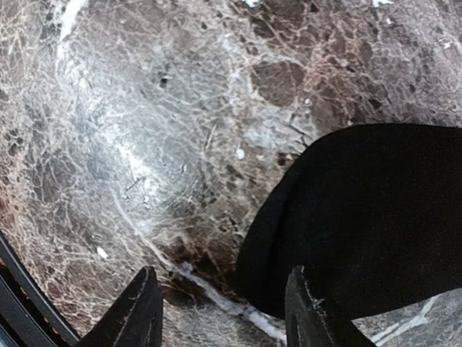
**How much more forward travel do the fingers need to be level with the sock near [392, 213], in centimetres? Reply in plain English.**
Ignoring sideways offset, the sock near [392, 213] is ahead of the fingertips along the gripper's pointing direction by 1.4 centimetres.

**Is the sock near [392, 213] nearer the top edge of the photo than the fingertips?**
Yes.

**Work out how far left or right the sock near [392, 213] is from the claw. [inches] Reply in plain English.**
The lateral move that lines the hand up with the sock near [392, 213] is 2.4 inches right.

